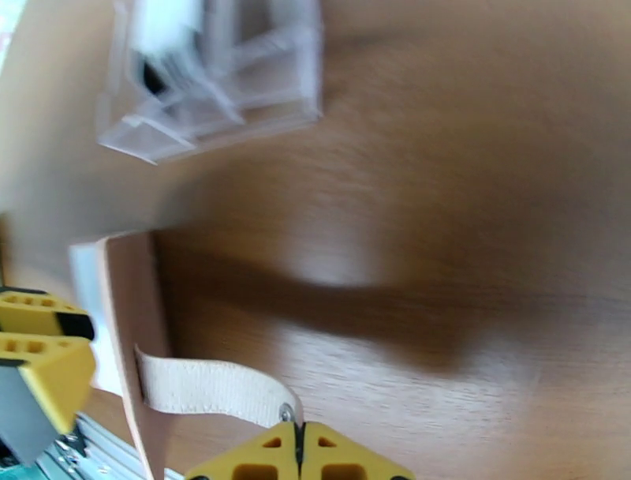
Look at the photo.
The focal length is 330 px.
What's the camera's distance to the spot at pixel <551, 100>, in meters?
0.087 meters
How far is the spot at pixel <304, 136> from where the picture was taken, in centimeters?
12.4 centimeters
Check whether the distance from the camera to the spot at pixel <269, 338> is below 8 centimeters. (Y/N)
N
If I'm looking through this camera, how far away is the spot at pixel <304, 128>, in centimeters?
12.4 centimeters
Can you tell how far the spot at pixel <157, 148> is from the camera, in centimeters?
15.1 centimeters
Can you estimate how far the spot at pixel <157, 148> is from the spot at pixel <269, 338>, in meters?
0.111 meters
